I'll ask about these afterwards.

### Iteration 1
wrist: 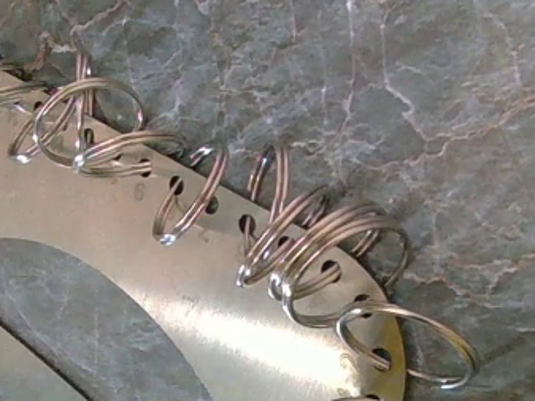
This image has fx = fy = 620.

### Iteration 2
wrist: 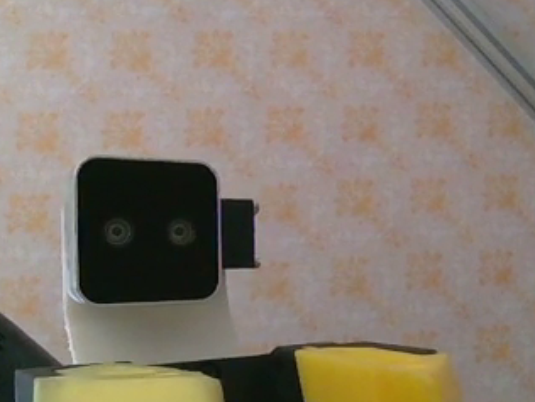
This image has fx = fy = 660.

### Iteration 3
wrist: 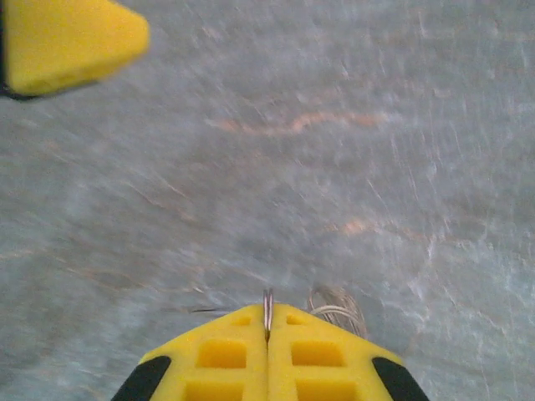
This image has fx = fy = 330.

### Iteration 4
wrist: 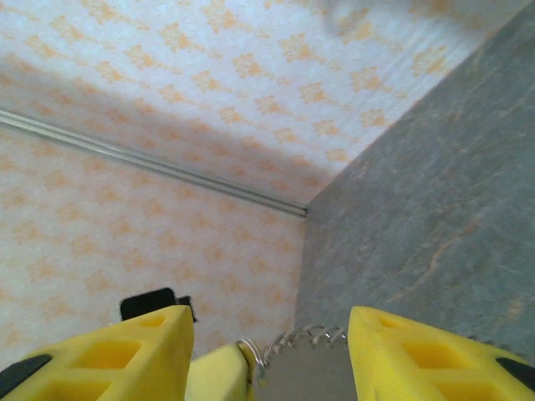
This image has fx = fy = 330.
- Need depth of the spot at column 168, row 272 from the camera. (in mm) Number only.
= 821
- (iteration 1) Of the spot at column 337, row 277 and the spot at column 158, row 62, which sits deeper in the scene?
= spot at column 158, row 62
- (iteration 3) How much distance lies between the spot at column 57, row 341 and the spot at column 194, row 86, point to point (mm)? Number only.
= 300
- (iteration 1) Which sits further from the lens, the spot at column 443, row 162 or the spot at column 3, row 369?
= spot at column 3, row 369
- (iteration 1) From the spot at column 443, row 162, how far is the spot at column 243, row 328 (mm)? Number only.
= 52
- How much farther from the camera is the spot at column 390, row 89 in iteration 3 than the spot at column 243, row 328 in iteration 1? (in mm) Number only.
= 176
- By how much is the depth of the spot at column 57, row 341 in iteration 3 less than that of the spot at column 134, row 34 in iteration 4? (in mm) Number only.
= 218
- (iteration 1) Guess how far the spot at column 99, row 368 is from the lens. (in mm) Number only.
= 151
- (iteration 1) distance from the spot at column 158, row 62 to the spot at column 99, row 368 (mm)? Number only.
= 73
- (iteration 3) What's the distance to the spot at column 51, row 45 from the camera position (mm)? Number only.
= 139
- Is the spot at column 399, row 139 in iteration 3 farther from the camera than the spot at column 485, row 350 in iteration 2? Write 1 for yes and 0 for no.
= 0
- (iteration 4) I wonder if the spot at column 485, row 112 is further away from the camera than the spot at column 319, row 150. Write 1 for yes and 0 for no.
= 0
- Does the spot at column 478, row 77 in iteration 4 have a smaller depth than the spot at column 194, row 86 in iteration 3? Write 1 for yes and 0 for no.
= 0
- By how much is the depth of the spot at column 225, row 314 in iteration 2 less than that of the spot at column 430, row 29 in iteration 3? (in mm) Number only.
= 105
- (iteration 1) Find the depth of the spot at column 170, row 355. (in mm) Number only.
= 137
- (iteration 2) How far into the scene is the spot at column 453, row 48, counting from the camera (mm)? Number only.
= 836
